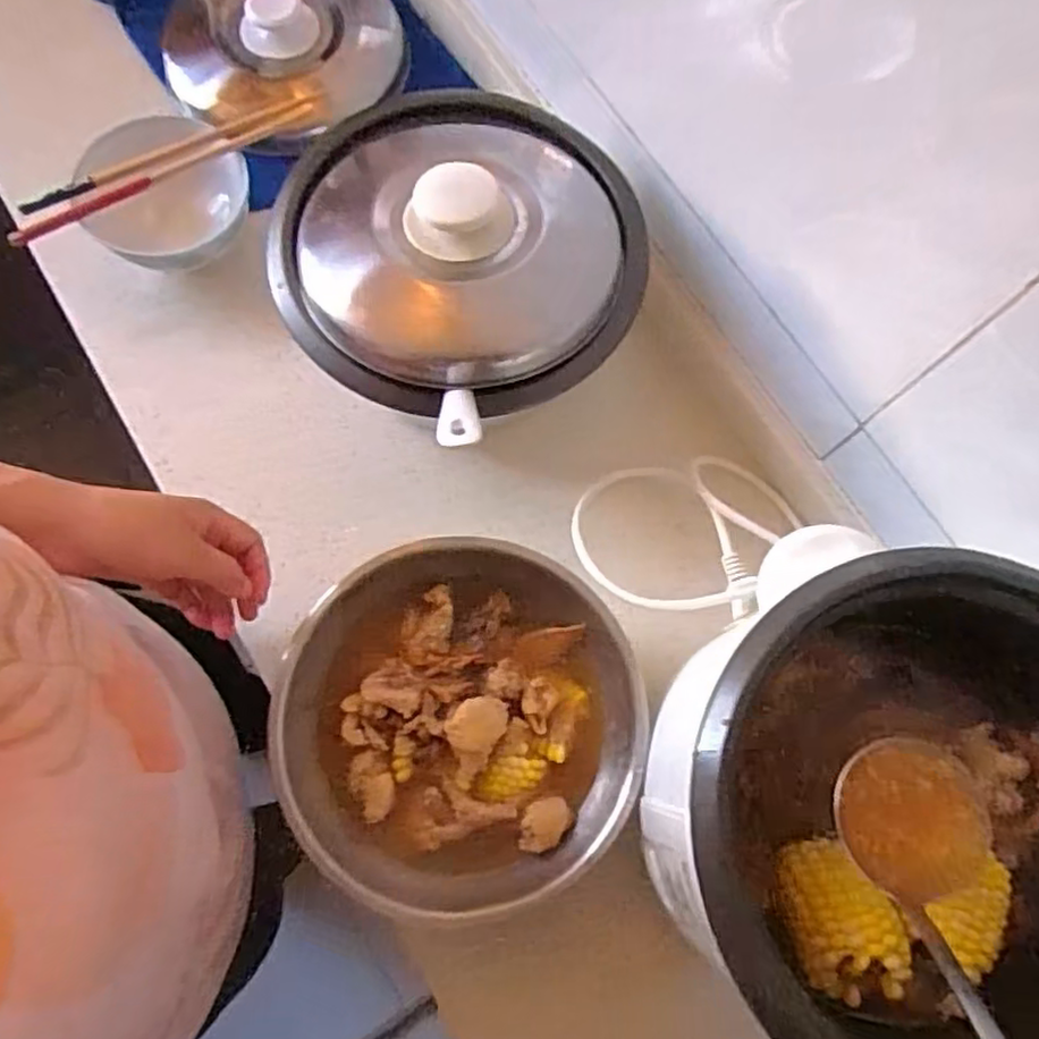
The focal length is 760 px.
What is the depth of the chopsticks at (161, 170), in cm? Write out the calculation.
Endpoints: (7, 236), (318, 98)
Physical span ≈ 25.0 cm
Span in the image = sqrt((318 - 7)^2 + (236 - 98)^2) = 340 px
Distance = focal length * physical span / span in the image = 760 * 25.0 / 340 = 55.9 cm
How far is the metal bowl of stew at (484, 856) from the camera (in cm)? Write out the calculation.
Endpoints: (460, 538), (460, 920)
Physical span ≈ 24.7 cm
Span in the image = 920 - 538 = 382 px
Distance = focal length * physical span / span in the image = 760 * 24.7 / 382 = 49.1 cm
